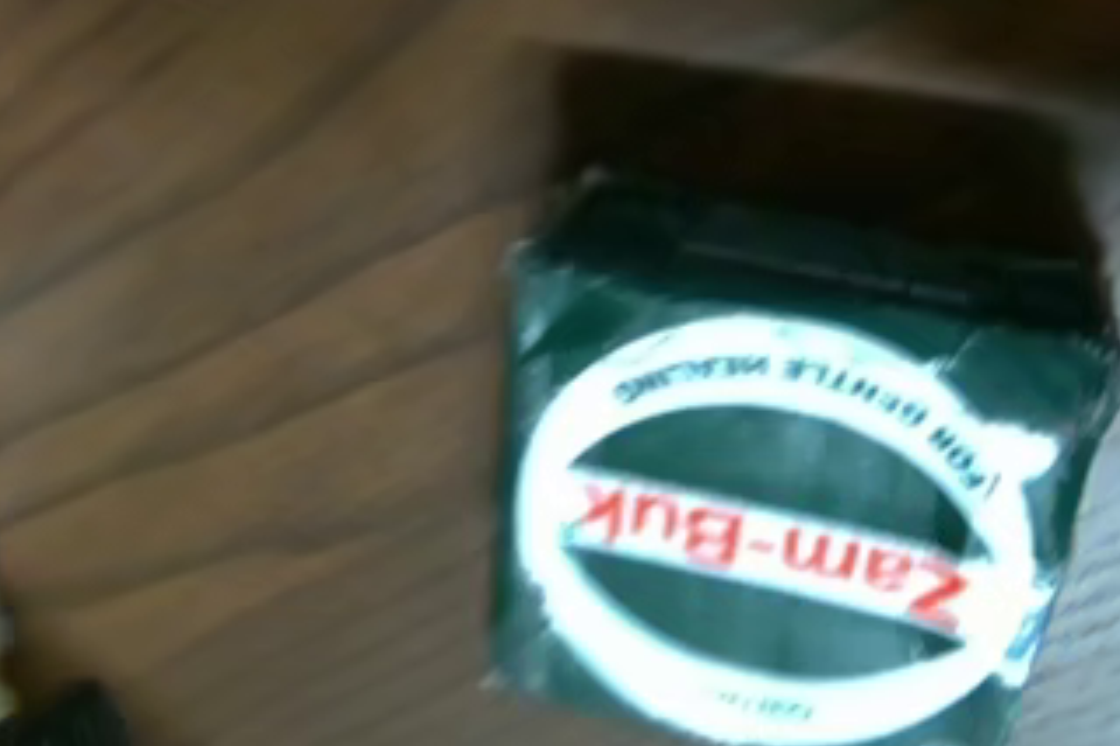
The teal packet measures 2.4 in across.
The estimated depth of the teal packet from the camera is 4.4 in.
